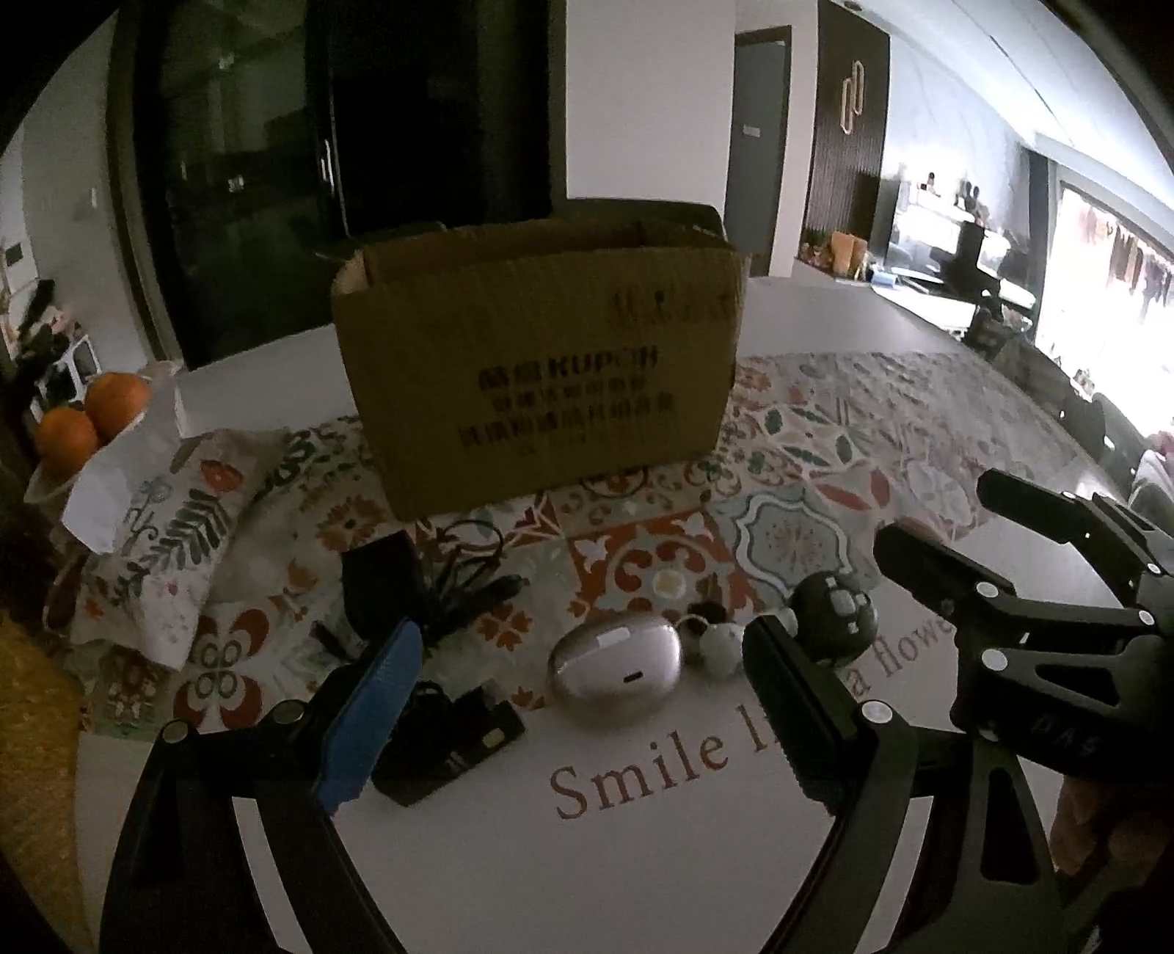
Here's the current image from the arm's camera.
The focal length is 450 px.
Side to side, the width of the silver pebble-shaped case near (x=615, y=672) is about 5.9 cm.
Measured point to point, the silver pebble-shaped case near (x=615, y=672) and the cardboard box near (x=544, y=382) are 15.1 cm apart.
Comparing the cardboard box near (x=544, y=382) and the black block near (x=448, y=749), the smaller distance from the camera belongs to the black block.
